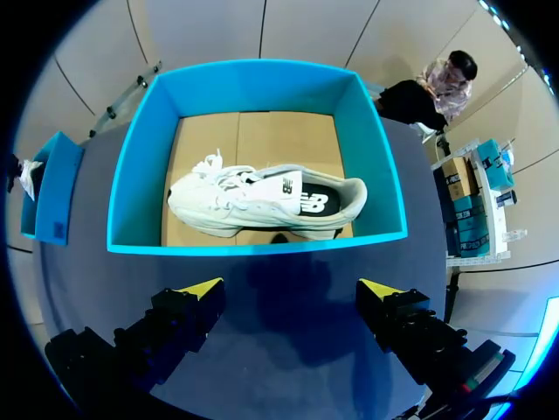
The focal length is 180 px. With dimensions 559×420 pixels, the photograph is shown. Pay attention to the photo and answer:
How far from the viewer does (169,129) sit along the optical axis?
27.9 cm

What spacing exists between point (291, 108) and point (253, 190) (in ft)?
0.81

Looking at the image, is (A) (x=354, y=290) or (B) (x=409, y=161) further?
(B) (x=409, y=161)

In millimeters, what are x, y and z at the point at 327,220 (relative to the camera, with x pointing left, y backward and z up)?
(-45, -229, -6)

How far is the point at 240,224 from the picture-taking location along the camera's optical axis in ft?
0.76

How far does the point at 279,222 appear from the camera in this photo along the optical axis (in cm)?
21.9

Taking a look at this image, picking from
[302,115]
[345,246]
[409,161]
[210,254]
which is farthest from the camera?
[409,161]

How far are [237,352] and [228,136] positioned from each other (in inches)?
16.09

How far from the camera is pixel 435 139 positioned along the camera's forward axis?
1620mm

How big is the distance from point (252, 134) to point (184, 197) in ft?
0.62

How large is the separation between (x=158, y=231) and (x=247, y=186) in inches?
7.91

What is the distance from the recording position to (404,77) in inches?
50.83

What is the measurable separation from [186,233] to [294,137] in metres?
0.27

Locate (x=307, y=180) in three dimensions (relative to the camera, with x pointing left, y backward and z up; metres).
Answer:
(-0.022, -0.264, 0.050)

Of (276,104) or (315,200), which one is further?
(276,104)

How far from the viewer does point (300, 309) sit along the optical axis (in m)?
0.29

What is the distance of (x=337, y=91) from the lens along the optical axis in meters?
0.30

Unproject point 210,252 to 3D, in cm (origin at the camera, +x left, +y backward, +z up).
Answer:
(7.6, -15.9, -3.5)

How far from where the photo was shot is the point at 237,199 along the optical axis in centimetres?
20.6

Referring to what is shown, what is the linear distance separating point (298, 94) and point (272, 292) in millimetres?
372

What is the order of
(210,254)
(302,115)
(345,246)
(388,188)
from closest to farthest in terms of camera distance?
(210,254) < (345,246) < (388,188) < (302,115)

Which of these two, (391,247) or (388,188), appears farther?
(391,247)

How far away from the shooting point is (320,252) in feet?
1.04
